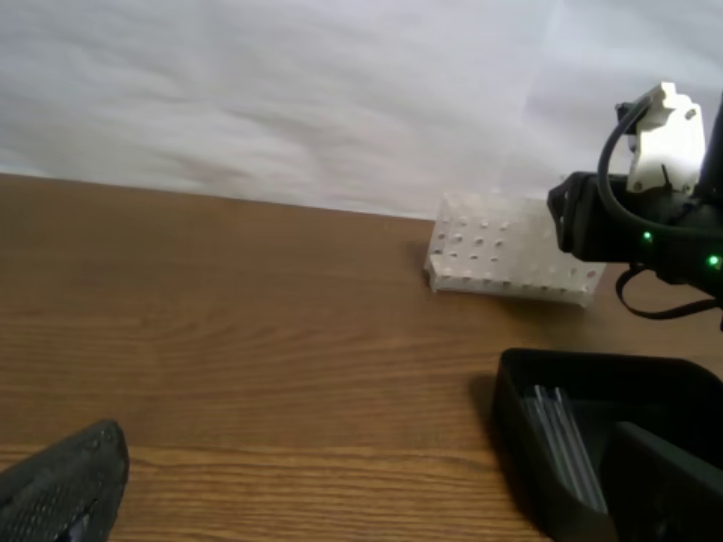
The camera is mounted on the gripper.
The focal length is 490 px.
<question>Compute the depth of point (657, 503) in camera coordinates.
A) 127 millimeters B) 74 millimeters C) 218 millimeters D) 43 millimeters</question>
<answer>B</answer>
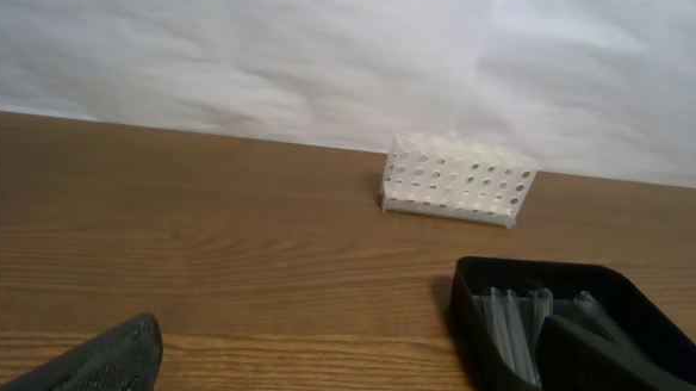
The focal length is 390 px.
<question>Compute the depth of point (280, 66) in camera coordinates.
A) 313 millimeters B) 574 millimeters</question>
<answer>B</answer>
